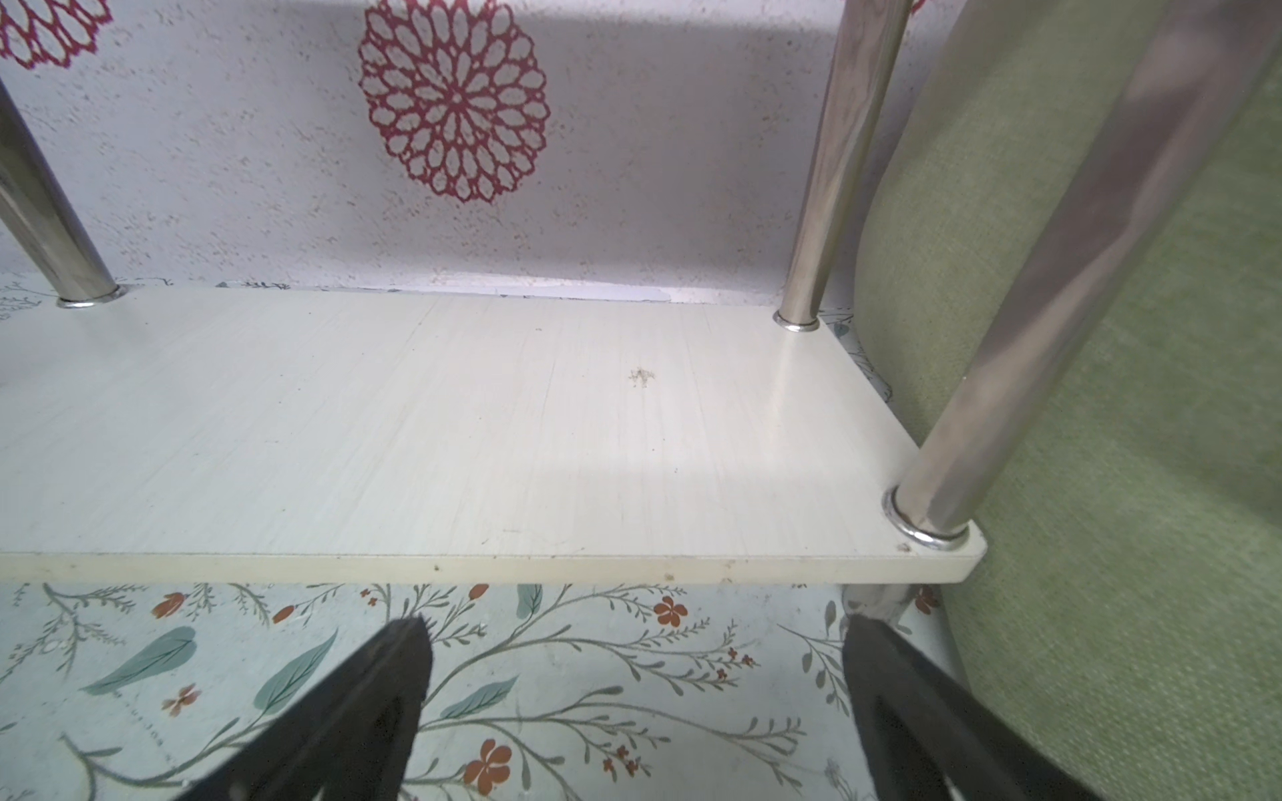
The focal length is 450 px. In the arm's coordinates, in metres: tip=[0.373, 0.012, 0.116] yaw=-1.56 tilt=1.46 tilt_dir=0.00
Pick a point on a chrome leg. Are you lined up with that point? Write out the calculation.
Chrome leg: at (1025, 340)
Spot straight below the gripper: (633, 740)
Error right in the image: about 0.109 m
Error up in the image: about 0.063 m
Image right, in the arm's axes = (cos(yaw), sin(yaw)) = (cos(-1.56), sin(-1.56)) = (0.011, -1.000)
Image up, in the arm's axes = (-sin(yaw), cos(yaw)) = (1.000, 0.011)
Move = error right * image right + error up * image up = 0.109 * (0.011, -1.000) + 0.063 * (1.000, 0.011) = (0.064, -0.108) m
New position = tip + move = (0.373, 0.012) + (0.064, -0.108) = (0.437, -0.096) m
Length of the move = sqrt(0.064^2 + (-0.108)^2) = 0.126 m
Lined up (within 0.02 m)? 0.126 >= 0.02, so no
